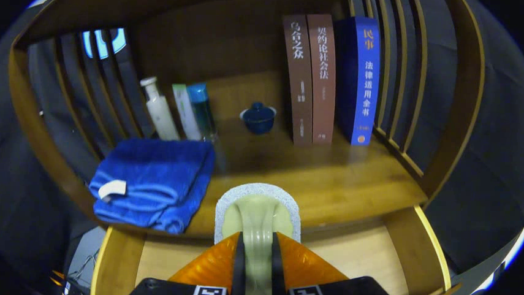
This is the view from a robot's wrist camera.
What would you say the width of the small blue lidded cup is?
7.6 centimetres
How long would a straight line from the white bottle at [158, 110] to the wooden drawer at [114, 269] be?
38.9 centimetres
